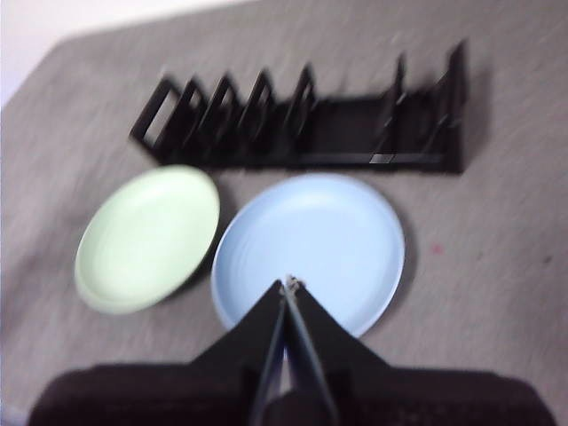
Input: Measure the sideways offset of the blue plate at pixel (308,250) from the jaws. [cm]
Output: right by 1.9 cm
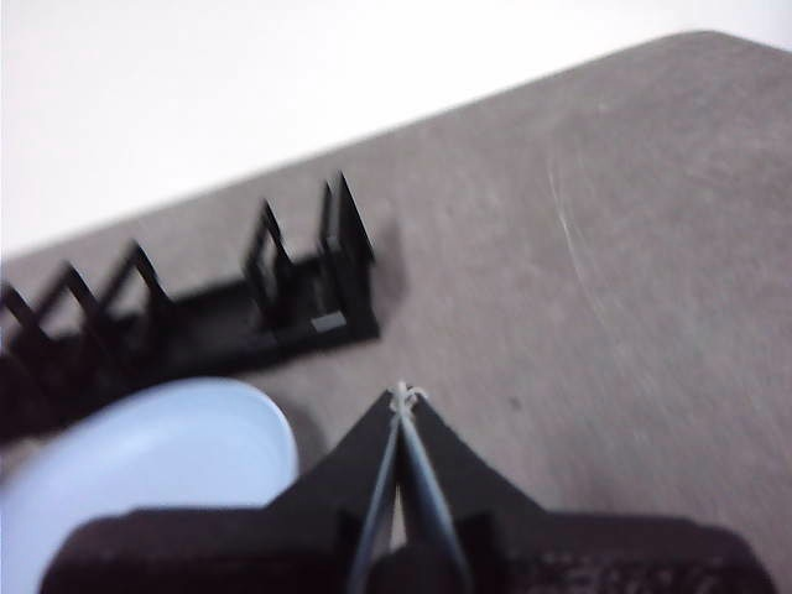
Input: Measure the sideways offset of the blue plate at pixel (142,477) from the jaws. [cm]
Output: left by 15.8 cm
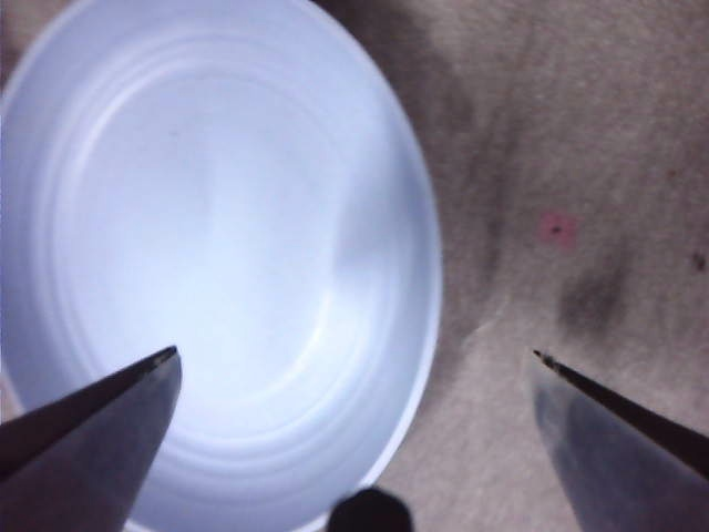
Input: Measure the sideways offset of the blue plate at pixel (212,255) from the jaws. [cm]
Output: left by 6.0 cm
